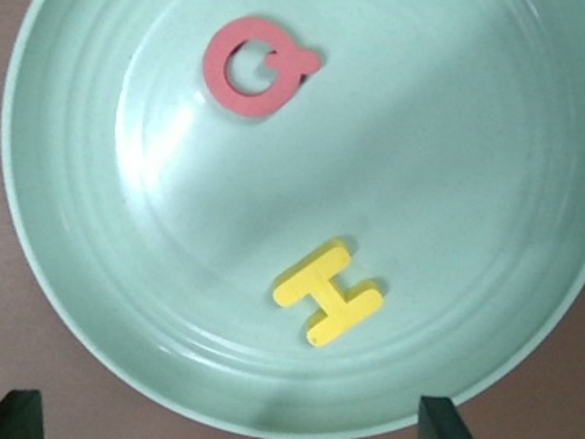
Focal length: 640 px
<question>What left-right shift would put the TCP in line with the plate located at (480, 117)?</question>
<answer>8.2cm to the right.</answer>
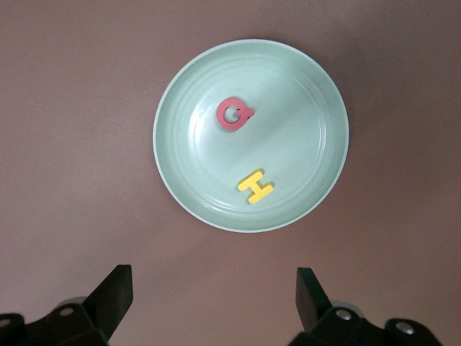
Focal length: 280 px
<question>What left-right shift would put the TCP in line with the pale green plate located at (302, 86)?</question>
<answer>8.1cm to the right.</answer>
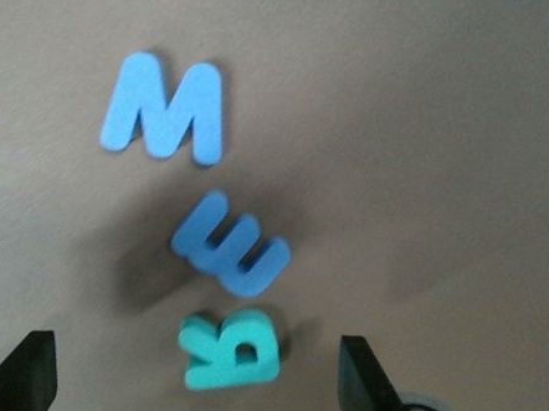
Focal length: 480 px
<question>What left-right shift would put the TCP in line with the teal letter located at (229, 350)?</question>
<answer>1.0cm to the right.</answer>
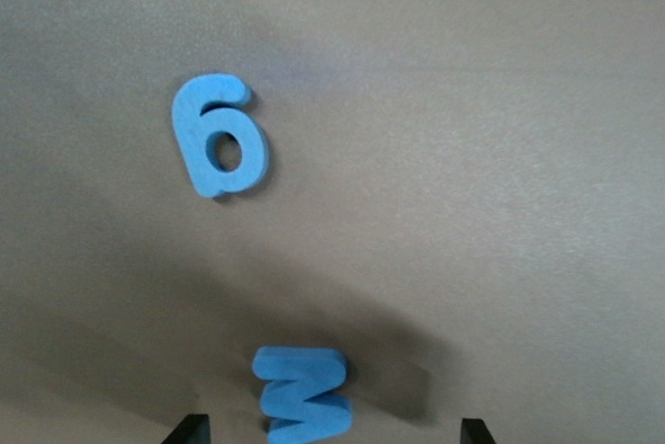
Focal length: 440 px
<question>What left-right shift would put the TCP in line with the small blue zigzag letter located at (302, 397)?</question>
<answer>1.1cm to the left.</answer>
